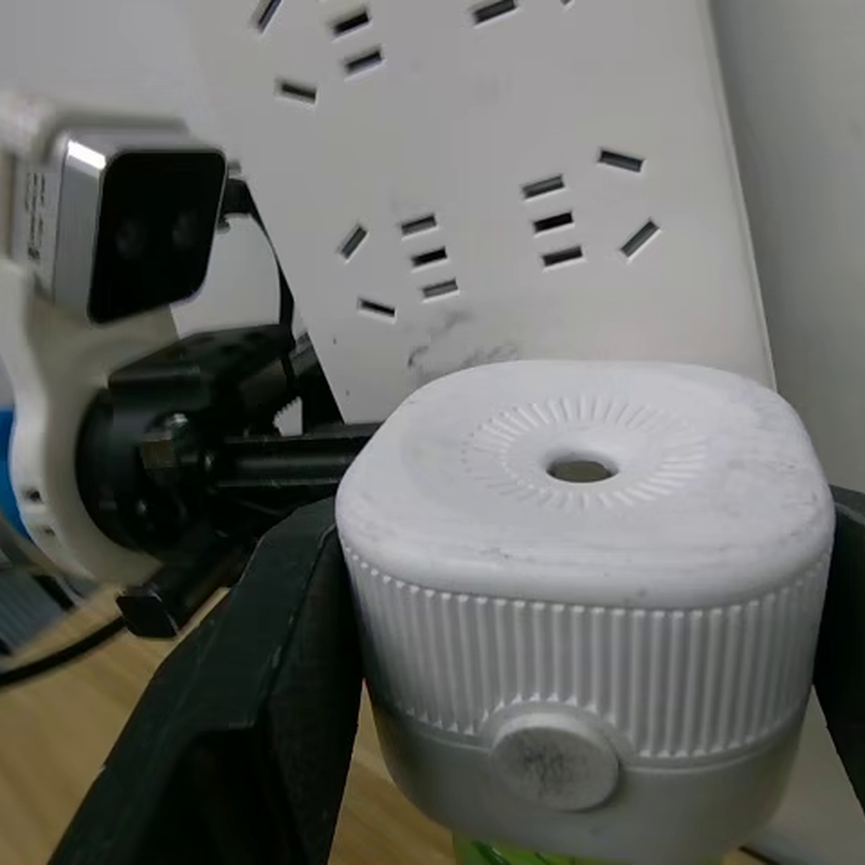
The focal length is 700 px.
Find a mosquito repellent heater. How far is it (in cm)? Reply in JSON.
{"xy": [579, 575], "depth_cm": 6.6}
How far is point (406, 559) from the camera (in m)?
0.070
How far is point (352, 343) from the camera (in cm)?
13.8
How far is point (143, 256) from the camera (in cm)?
14.5
